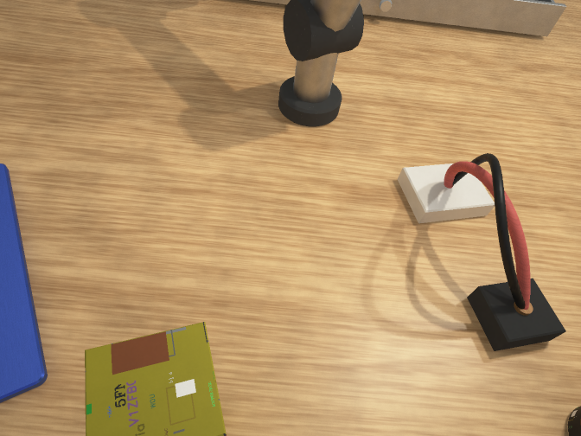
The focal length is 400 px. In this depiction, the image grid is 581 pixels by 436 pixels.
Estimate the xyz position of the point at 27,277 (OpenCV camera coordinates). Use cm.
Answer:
(-31.4, 7.1, 47.4)

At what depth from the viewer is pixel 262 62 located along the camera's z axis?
0.81 m

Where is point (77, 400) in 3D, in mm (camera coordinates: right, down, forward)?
(-219, 187, 410)

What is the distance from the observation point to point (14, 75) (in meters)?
0.70

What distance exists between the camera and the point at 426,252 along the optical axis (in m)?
0.57

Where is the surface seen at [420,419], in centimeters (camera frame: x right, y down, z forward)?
(14.1, 21.7, 43.5)

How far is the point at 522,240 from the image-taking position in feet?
1.50

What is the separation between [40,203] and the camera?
21.57 inches

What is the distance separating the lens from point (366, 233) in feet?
1.89

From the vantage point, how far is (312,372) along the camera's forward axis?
1.484 ft

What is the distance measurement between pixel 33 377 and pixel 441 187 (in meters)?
0.57

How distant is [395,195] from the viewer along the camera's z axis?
0.63 metres

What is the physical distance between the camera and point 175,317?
0.47 m

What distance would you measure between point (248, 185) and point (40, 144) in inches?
12.96

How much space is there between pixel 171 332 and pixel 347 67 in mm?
715
